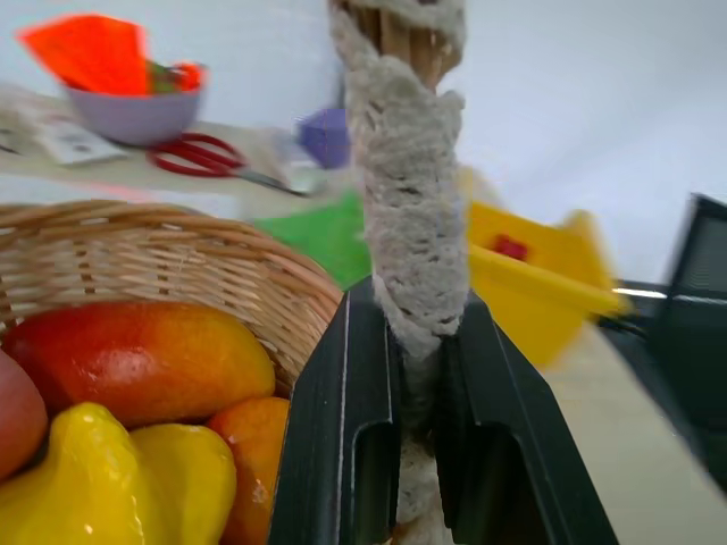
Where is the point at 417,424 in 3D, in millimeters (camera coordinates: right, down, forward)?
(9, 24, 70)

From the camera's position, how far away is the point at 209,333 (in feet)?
0.635

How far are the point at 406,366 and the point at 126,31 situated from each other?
48.2 cm

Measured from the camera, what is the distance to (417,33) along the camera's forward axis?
0.062 meters

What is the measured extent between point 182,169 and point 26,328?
319 millimetres

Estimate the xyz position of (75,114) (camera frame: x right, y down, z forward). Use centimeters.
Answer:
(-29.4, -16.4, 46.1)

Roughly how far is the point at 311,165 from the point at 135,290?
1.060 ft

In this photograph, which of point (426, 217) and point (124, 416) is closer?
point (426, 217)

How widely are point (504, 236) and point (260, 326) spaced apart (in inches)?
10.03

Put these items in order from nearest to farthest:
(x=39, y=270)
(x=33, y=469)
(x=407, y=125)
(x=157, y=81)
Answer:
1. (x=407, y=125)
2. (x=33, y=469)
3. (x=39, y=270)
4. (x=157, y=81)

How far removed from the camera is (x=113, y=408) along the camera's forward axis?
0.173 metres

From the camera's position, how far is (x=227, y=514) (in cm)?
15.1

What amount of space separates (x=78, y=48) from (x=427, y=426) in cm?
49.3

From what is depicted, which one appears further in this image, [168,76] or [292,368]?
[168,76]

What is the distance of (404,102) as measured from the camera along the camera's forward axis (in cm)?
6.2

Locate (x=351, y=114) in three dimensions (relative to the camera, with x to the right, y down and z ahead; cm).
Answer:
(-0.1, -2.3, 6.5)

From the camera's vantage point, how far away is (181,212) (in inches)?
8.00

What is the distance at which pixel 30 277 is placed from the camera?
19.6 centimetres

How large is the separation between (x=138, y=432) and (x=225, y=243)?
88mm

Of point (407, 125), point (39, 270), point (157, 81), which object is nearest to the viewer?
point (407, 125)

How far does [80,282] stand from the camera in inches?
8.13

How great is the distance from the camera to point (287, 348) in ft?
0.706
